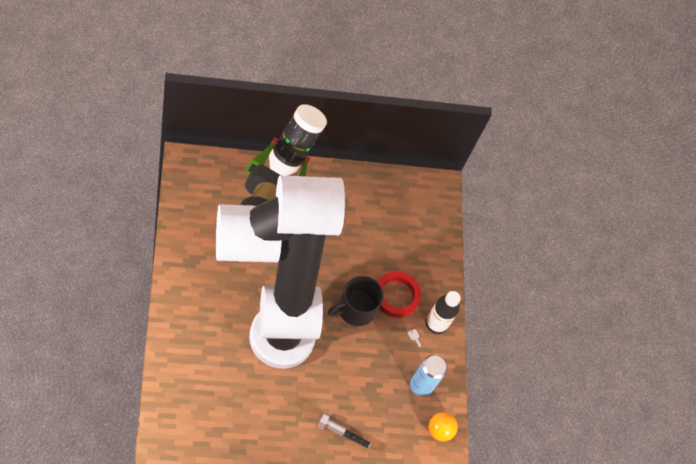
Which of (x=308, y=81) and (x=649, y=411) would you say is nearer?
(x=649, y=411)

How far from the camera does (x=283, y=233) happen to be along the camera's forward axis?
2293 mm

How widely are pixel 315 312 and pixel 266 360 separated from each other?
0.203 metres

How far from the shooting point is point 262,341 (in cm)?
260.4

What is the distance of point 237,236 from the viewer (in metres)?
2.299

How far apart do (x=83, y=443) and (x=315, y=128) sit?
1318 mm

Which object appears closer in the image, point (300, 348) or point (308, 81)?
point (300, 348)

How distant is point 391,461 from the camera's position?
2.577 metres

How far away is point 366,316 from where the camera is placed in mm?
2644

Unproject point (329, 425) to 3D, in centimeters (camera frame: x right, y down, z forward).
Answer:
(-3.9, 40.9, 256.2)

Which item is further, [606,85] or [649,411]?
[606,85]

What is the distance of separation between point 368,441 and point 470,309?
1.218 m

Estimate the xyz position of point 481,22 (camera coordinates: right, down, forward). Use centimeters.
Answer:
(45.9, -72.4, 419.0)

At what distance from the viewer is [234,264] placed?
8.881 ft

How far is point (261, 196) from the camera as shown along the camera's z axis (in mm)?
2408

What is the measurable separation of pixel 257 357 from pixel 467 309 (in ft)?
4.053

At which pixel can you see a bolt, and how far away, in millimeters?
[341, 431], 2561 millimeters

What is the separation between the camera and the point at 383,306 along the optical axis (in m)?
2.700
